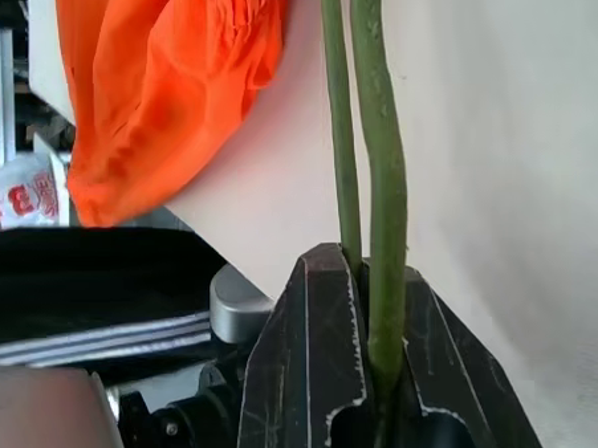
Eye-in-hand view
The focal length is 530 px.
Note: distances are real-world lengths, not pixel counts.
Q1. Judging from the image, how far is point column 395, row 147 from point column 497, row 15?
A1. 84 mm.

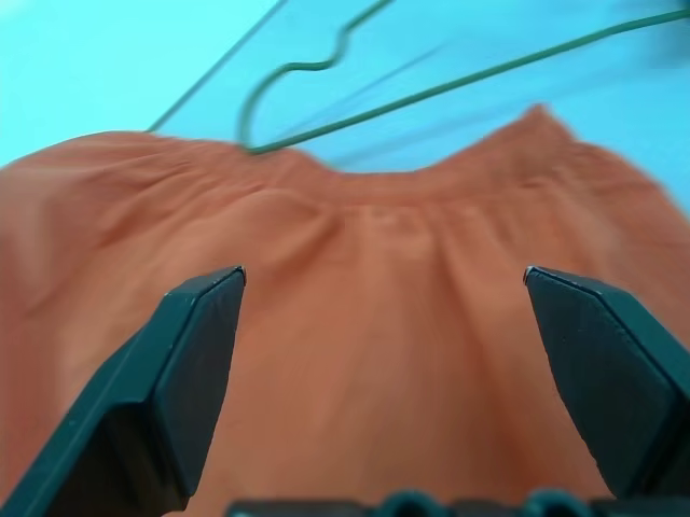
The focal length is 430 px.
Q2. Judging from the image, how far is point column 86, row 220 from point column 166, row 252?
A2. 48 mm.

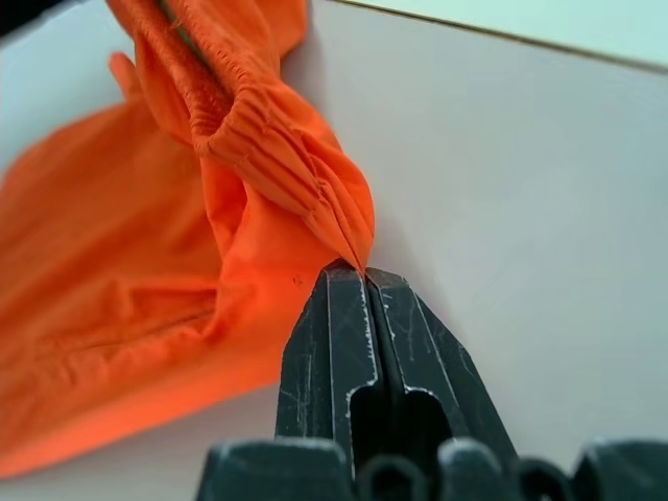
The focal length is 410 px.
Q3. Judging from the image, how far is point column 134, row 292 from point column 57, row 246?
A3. 72 mm.

